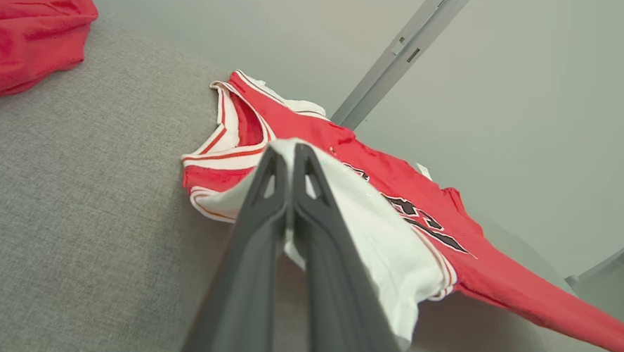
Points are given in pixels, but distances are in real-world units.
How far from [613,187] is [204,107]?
46.37 inches

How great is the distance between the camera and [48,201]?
0.178m

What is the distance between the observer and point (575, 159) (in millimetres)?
950

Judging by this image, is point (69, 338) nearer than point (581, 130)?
Yes

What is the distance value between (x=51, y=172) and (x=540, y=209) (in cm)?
119.2

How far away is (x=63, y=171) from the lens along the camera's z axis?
7.61 inches

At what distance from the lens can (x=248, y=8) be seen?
25.41 inches

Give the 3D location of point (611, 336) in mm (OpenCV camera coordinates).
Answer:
(228, 122, 288)

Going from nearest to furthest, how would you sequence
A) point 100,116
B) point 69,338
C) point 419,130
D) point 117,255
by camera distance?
point 69,338 < point 117,255 < point 100,116 < point 419,130

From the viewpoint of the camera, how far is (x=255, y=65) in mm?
721

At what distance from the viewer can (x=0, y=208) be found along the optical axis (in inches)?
6.31

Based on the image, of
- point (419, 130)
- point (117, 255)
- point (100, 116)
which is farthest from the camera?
point (419, 130)

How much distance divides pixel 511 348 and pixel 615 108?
0.800m

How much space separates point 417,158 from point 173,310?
2.678 ft

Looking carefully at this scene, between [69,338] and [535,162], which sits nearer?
[69,338]

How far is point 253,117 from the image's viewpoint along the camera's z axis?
35.2 cm

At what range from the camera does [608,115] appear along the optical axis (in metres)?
0.872

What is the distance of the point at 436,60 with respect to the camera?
756 mm

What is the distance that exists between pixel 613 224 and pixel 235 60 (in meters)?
1.215

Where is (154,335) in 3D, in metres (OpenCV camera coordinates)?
(-0.080, 0.081, 0.175)

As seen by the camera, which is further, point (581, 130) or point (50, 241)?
point (581, 130)

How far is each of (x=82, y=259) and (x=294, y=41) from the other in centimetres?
62.4

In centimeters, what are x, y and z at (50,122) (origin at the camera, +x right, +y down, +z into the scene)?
(-17.5, -3.5, 20.8)
